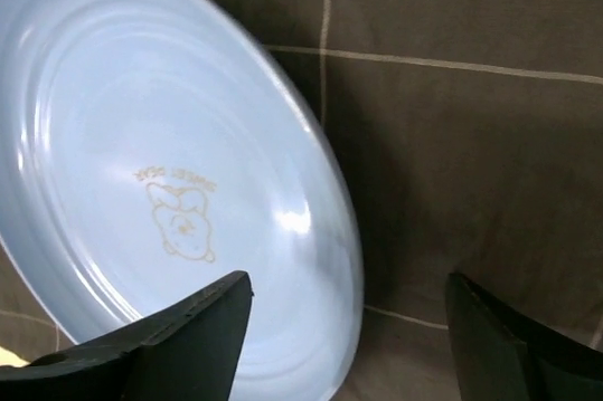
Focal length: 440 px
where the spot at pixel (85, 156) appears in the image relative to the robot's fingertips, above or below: Above.
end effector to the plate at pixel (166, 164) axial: 0.054 meters.
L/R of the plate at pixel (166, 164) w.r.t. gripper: Left.
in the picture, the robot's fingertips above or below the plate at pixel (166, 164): Below.
